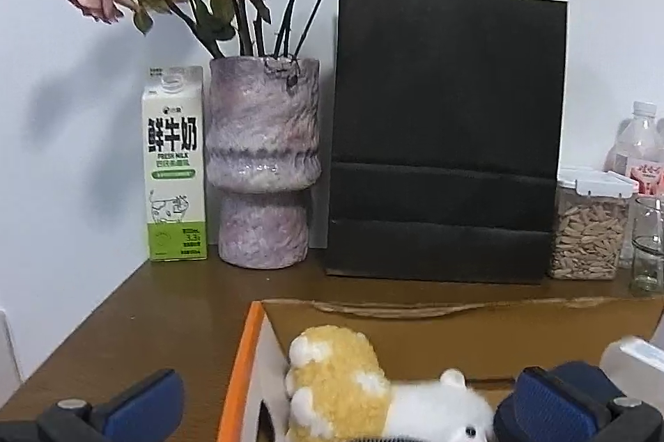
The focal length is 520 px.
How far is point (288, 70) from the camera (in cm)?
53.3
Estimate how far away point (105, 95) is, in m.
0.66
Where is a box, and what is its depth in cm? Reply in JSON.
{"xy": [173, 203], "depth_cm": 59.9}
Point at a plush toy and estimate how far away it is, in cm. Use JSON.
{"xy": [340, 392], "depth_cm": 27.3}
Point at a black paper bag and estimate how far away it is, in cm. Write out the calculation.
Pixel: (449, 84)
Edge pixels: (333, 128), (559, 141)
Apparent span = √((559 - 333)² + (141 - 128)²) = 226 px
Real span ≈ 25.2 cm
Distance from the camera = focal length · real span / apparent span = 520 · 25.2 / 226 = 58.0 cm
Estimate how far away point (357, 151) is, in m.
0.56
